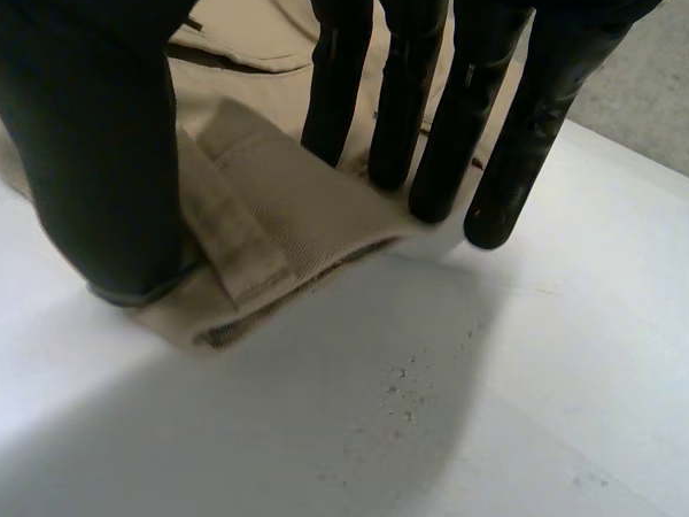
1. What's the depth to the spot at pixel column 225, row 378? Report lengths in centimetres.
9.9
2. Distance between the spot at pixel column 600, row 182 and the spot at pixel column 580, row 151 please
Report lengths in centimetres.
8.8
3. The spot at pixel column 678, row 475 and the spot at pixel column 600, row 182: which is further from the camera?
spot at pixel column 600, row 182
